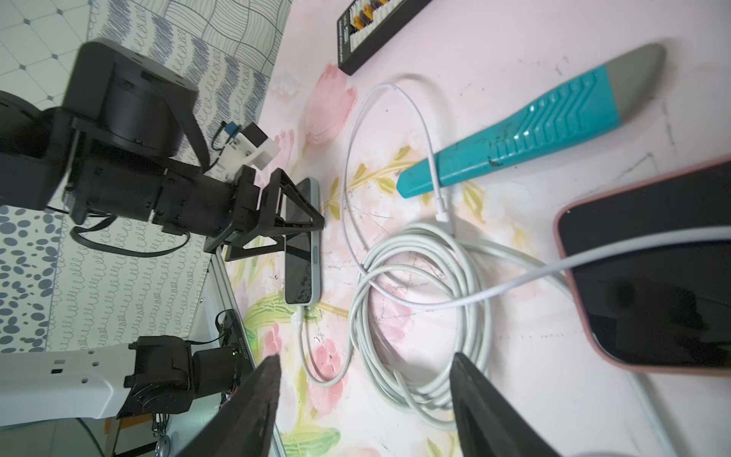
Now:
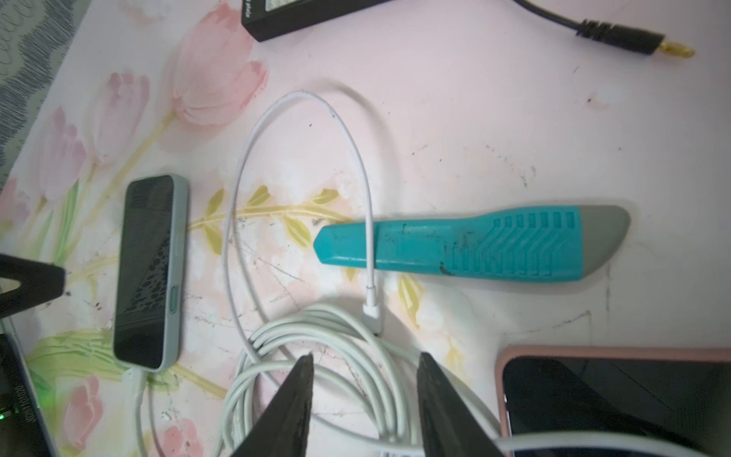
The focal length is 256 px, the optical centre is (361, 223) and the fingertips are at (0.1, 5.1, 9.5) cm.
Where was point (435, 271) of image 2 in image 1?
[487, 168]
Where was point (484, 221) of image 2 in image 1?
[519, 113]
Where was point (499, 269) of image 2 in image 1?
[538, 142]
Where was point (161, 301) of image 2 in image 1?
[308, 258]
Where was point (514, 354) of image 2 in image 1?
[567, 209]
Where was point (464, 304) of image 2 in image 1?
[521, 191]
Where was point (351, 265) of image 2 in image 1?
[425, 191]
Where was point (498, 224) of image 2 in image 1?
[531, 110]
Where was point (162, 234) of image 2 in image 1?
[306, 215]
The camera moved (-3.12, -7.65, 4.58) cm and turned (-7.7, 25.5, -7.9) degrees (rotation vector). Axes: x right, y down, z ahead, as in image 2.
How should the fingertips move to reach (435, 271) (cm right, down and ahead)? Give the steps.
Same point in image 1: (487, 168)
Lens distortion: small
Without the rotation = (487, 168) rotated by (7.7, -25.5, 7.9) degrees = (374, 148)
Parallax in y = 148 - 271 = -123 px
Pixels from centre = 148 - 223 = -75 px
Depth = (focal length * move down - pixels from centre * move ahead) / parallax = (256 * (-7.65) - (-75) * 4.58) / (-123) = (-1958.4 - (-343.5)) / (-123) = -1614.9 / (-123) = 13.1 cm
Right of the camera: about 3.8 cm
Down from the camera: about 2.3 cm
From the fingertips = (right, down, depth) - fingertips = (3.8, 2.3, 13.1) - (0.1, 5.1, 9.5) = (3.7, -2.8, 3.6) cm
Between the fingers? no
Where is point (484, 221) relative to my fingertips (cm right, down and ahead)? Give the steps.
Same point in image 1: (519, 113)
Lens distortion: small
Without the rotation = (519, 113) rotated by (7.7, -25.5, 7.9) degrees = (407, 105)
Parallax in y = 105 - 221 = -116 px
Pixels from centre = 105 - 223 = -118 px
Depth = (focal length * move down - pixels from centre * move ahead) / parallax = (256 * (-7.65) - (-118) * 4.58) / (-116) = (-1958.4 - (-540.44)) / (-116) = -1417.96 / (-116) = 12.2 cm
Right of the camera = (x - centre x) * depth / focal length = (484 - 361) * 12.2 / 256 = 5.9 cm
Down from the camera = (y - centre y) * depth / focal length = (221 - 223) * 12.2 / 256 = -0.1 cm
From the fingertips = (right, down, depth) - fingertips = (5.9, -0.1, 12.2) - (0.1, 5.1, 9.5) = (5.8, -5.2, 2.7) cm
Between the fingers? no
